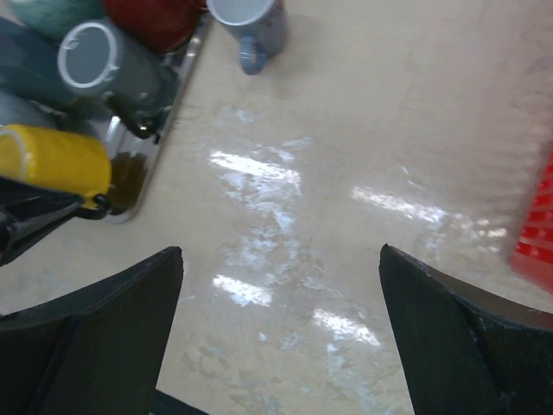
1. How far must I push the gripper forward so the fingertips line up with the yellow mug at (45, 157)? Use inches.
6.5 in
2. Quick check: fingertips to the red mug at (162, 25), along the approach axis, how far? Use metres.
0.342 m
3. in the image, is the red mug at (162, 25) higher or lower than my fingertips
higher
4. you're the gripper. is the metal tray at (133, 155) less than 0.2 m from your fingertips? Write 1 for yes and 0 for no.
0
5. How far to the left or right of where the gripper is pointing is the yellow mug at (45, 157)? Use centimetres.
left: 22.8 cm
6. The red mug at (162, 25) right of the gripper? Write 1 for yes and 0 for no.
0
